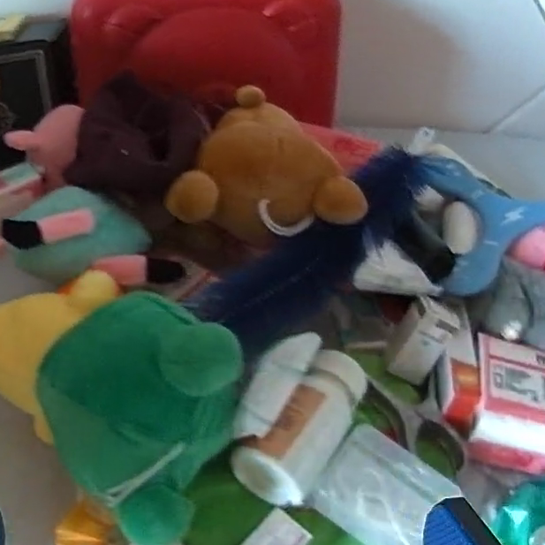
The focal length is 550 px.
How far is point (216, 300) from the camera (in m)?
0.34
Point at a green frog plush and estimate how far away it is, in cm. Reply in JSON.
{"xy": [135, 390], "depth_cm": 27.2}
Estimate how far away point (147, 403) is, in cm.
27.2
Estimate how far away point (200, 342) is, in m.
0.26
